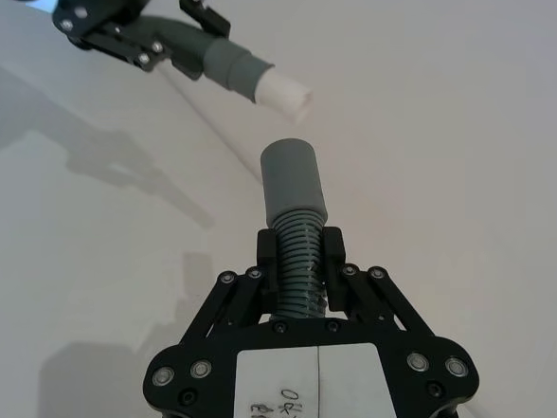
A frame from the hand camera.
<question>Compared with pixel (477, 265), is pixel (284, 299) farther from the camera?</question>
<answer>Nope</answer>
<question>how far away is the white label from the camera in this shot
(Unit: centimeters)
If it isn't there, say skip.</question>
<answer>9.9 cm</answer>
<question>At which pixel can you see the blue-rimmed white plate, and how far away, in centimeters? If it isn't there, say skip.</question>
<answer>skip</answer>
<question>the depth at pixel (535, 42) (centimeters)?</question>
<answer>36.3 cm</answer>
